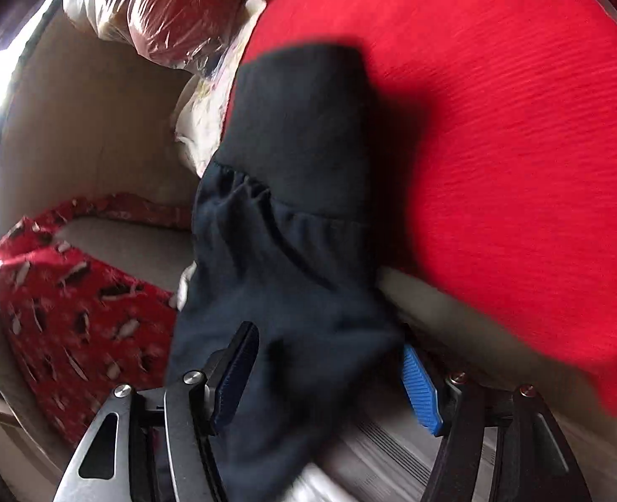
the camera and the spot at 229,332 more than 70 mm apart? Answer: Yes
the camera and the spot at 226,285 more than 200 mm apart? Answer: No
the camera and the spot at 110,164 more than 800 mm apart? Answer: No
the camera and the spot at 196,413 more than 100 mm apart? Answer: No
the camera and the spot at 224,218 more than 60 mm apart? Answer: Yes
